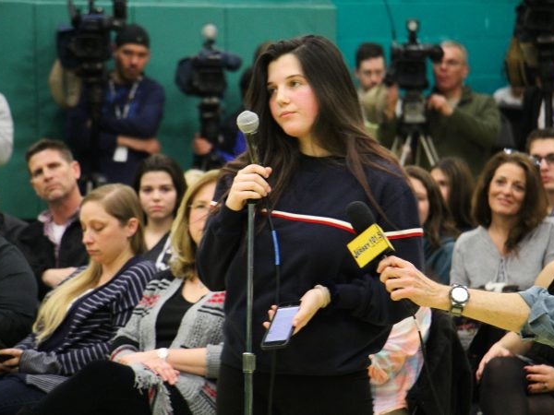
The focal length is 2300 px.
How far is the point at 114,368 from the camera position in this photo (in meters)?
7.55

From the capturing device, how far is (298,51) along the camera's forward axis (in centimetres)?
573

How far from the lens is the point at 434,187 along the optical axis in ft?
33.8

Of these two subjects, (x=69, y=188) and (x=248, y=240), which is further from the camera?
(x=69, y=188)

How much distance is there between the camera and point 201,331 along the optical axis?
797cm

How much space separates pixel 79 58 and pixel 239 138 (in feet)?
3.47

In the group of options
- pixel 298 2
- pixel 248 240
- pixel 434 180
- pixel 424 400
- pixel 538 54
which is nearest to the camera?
pixel 248 240

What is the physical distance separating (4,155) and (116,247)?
3175 millimetres

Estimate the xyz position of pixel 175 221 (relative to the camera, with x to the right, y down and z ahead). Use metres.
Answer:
(-0.38, 0.05, 8.55)

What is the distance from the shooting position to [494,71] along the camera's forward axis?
15.9 metres

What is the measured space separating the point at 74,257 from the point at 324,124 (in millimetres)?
4860

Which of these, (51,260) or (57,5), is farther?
(57,5)

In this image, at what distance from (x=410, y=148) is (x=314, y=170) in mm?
7121

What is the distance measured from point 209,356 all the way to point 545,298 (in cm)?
277

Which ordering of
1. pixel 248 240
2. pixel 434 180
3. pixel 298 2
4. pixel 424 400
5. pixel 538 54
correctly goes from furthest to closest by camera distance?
pixel 298 2
pixel 538 54
pixel 434 180
pixel 424 400
pixel 248 240

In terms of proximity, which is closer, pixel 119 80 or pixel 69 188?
pixel 69 188

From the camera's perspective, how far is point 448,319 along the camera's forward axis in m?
8.07

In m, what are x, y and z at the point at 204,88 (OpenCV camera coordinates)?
(-0.41, -0.68, 13.17)

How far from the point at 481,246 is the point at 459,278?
163 mm

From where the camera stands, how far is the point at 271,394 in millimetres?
5395

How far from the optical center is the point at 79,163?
43.3 ft

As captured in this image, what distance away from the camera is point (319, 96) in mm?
5692

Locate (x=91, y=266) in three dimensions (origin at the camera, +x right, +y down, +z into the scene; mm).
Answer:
(-724, 233, 9006)
